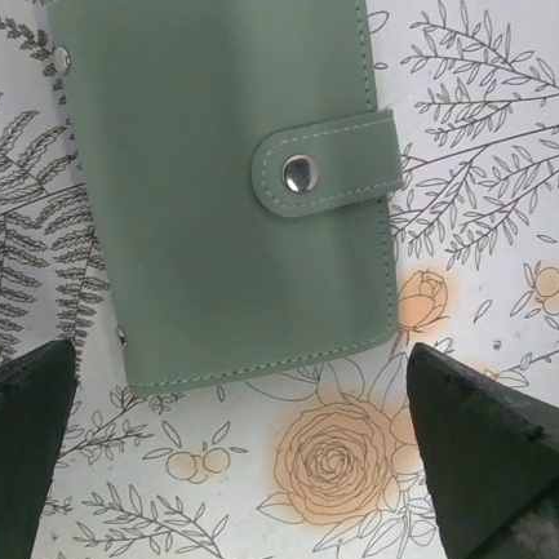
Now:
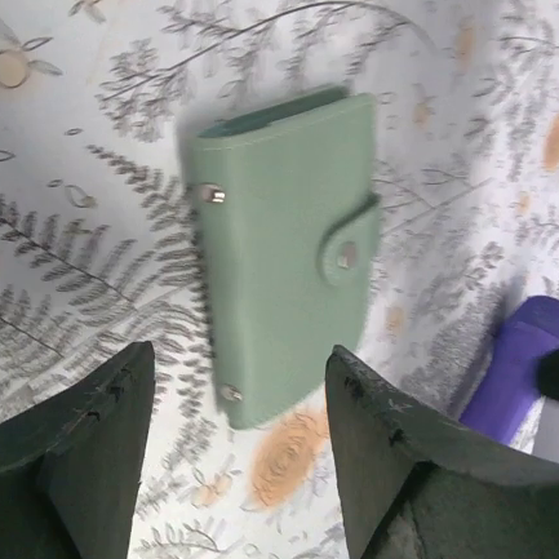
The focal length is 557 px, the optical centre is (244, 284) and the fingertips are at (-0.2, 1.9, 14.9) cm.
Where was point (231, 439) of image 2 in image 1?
[225, 400]
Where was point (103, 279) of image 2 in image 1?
[4, 152]
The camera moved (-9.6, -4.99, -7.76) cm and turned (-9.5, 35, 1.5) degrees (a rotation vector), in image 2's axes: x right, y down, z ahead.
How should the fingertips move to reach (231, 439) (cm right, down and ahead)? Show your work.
Same point in image 1: (225, 400)
Lens distortion: small
With the camera's turn undone = (225, 400) rotated by (9.5, -35, -1.5) degrees = (-167, 325)
Parallax in x = -167 − 231 = -398 px
Pixels from centre = -167 − 244 = -411 px
Depth = (focal length × move right − pixels from centre × move ahead) ÷ parallax = (557 × (-9.6) − (-411) × (-7.76)) ÷ (-398) = (-5347.2 − 3189.36) ÷ (-398) = -8536.56 ÷ (-398) = 21.4 cm
Right of the camera = (x − centre x) × depth ÷ focal length = (231 − 244) × 21.4 ÷ 557 = -0.5 cm
Down from the camera = (y − centre y) × depth ÷ focal length = (439 − 284) × 21.4 ÷ 557 = 6.0 cm
From the fingertips = (right, down, depth) − fingertips = (-0.5, 6.0, 21.4) − (-0.2, 1.9, 14.9) = (-0.3, 4.1, 6.5) cm
Between the fingers? no
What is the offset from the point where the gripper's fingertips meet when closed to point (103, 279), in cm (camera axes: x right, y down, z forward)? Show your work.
Same point in image 1: (4, 152)
Lens distortion: small
With the camera's turn undone = (4, 152) rotated by (9.5, -35, -1.5) degrees = (-737, -88)
Parallax in x = -737 − 103 = -840 px
Pixels from centre = -737 − 244 = -981 px
Depth = (focal length × move right − pixels from centre × move ahead) ÷ parallax = (557 × (-9.6) − (-981) × (-7.76)) ÷ (-840) = (-5347.2 − 7612.56) ÷ (-840) = -12959.76 ÷ (-840) = 15.4 cm
Right of the camera = (x − centre x) × depth ÷ focal length = (103 − 244) × 15.4 ÷ 557 = -3.9 cm
Down from the camera = (y − centre y) × depth ÷ focal length = (279 − 284) × 15.4 ÷ 557 = -0.1 cm
From the fingertips = (right, down, depth) − fingertips = (-3.9, -0.1, 15.4) − (-0.2, 1.9, 14.9) = (-3.7, -2.0, 0.5) cm
Between the fingers? no
